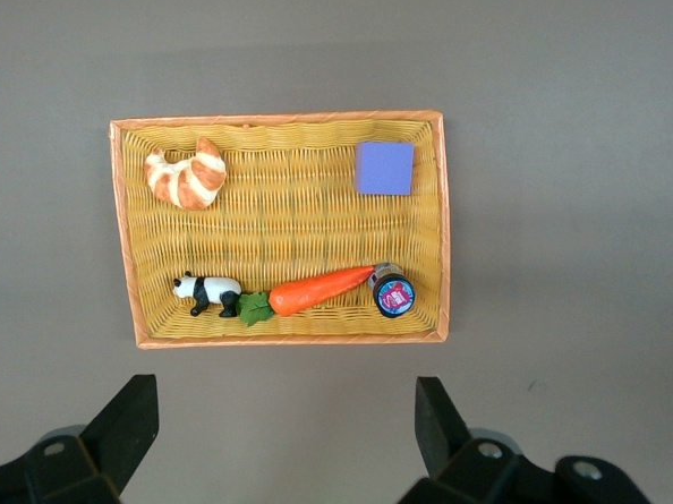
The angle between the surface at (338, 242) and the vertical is 88°.
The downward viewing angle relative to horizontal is 80°.
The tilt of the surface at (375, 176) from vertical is 88°.
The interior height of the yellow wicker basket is 6.3cm.
